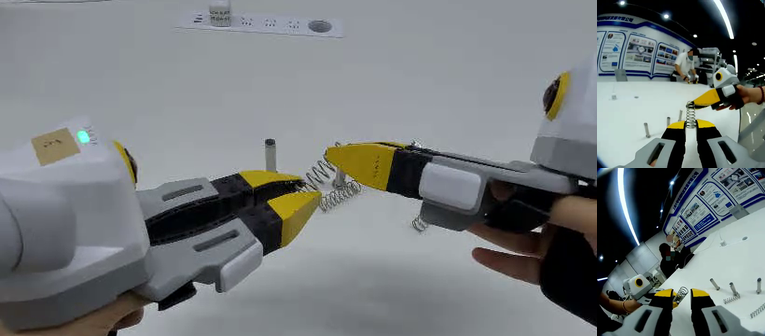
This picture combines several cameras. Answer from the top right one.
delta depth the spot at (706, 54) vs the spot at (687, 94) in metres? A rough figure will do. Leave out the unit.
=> 1.7
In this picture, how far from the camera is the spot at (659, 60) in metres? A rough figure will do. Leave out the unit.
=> 2.3
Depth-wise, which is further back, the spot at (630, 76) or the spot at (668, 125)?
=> spot at (630, 76)
